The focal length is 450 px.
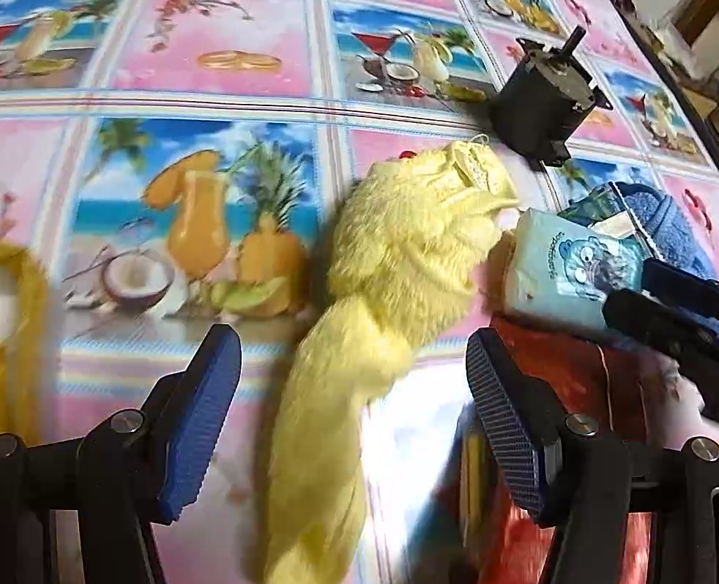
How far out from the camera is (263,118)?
23.8cm

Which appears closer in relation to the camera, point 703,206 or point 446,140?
point 446,140

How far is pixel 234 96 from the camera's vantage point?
24.0 centimetres

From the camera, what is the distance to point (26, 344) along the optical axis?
125mm

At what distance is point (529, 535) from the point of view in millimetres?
138

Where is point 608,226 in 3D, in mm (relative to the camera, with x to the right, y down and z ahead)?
(149, -35, 238)

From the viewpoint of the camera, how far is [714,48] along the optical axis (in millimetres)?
1653

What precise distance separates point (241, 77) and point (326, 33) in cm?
8.5

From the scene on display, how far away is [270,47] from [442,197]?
170 mm

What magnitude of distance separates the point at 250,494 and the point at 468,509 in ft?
0.278

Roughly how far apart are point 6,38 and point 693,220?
579 mm

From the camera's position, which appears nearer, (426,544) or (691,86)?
(426,544)

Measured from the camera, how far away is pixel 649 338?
0.537 ft

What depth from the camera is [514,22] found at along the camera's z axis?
375mm

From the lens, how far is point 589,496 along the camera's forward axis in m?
0.061

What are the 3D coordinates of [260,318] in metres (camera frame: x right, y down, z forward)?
(-0.043, 0.012, 0.193)

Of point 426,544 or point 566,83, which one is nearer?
point 426,544

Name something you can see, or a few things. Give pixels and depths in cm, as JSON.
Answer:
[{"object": "yellow towel", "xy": [373, 320], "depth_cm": 17.2}]
